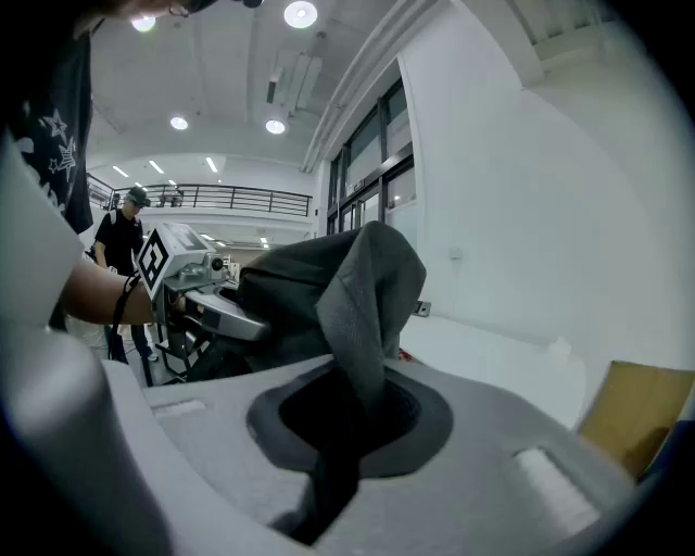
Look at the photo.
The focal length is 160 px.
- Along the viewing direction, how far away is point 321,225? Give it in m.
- 4.67 meters
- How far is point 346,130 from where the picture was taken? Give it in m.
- 3.41 meters
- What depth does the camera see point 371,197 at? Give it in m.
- 2.79 meters
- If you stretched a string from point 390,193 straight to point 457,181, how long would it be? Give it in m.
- 1.44 meters
